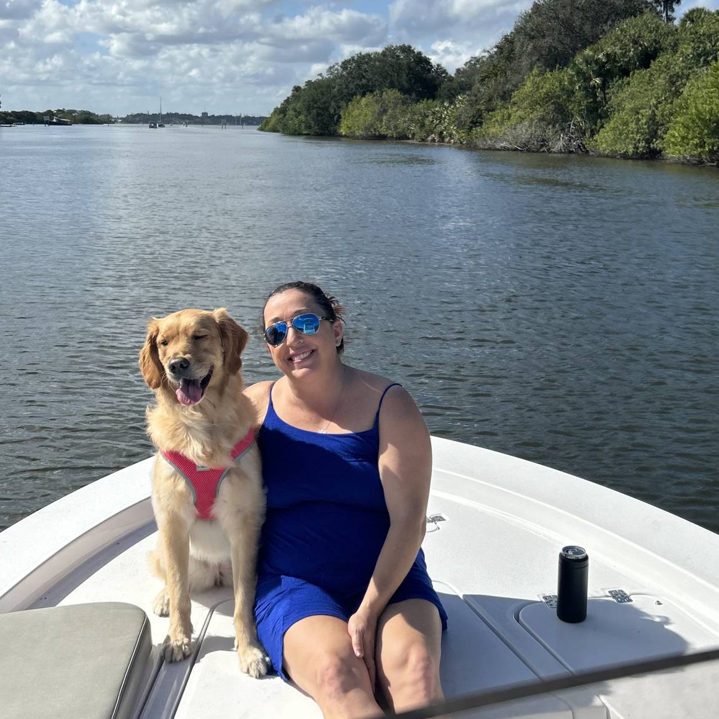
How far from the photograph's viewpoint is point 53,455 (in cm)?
902

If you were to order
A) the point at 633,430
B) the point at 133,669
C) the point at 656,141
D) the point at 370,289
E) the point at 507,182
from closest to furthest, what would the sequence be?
the point at 133,669 < the point at 633,430 < the point at 370,289 < the point at 507,182 < the point at 656,141

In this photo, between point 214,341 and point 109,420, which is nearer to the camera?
point 214,341

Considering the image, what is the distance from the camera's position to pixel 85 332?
13.2 m

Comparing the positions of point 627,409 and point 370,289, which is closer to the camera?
point 627,409

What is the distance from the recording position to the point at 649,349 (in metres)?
12.1

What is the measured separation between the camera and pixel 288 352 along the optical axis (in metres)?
3.37

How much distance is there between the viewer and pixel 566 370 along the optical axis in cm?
1140

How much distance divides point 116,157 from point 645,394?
6156 cm

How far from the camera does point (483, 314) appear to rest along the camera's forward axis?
47.1 ft

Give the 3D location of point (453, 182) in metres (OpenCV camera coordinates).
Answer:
(4.30, -8.11, 39.96)

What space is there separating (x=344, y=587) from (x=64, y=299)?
13276mm

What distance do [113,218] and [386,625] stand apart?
2576 cm

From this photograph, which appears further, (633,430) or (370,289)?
(370,289)

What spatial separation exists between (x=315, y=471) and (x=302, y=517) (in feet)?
0.60

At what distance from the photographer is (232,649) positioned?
333 centimetres

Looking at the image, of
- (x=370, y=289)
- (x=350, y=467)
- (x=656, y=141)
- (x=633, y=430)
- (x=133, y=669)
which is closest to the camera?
(x=133, y=669)

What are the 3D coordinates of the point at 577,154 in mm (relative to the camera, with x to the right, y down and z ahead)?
(14446, -13585, 57407)

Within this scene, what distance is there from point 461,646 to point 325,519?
681 millimetres

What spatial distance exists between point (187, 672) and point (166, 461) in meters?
0.77

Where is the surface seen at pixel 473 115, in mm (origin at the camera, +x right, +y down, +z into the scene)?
(10140, -21662, 77189)

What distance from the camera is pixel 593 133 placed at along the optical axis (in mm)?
58194

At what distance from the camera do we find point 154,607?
3.60 metres
